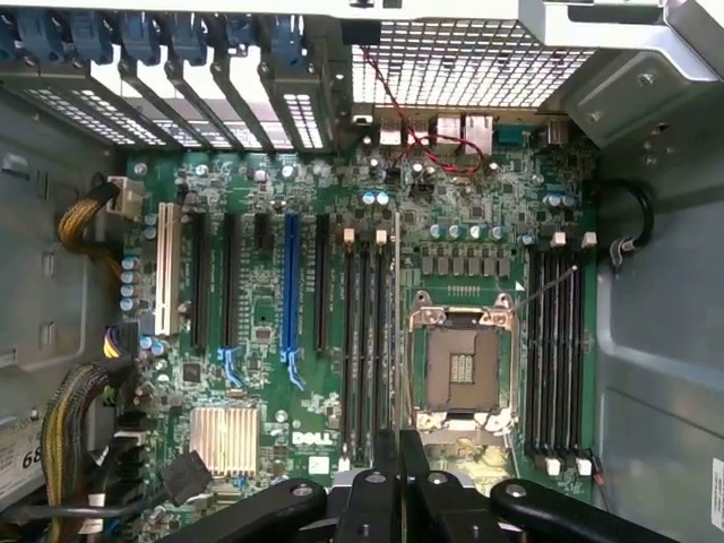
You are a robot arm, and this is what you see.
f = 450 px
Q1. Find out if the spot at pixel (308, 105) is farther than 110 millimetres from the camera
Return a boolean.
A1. true

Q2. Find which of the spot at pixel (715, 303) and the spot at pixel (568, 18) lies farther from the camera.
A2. The spot at pixel (715, 303), I'd say.

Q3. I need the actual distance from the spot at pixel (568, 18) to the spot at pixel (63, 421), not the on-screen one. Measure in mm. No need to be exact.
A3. Close to 286 millimetres.

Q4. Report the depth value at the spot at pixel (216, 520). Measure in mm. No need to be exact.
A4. 84 millimetres or so.

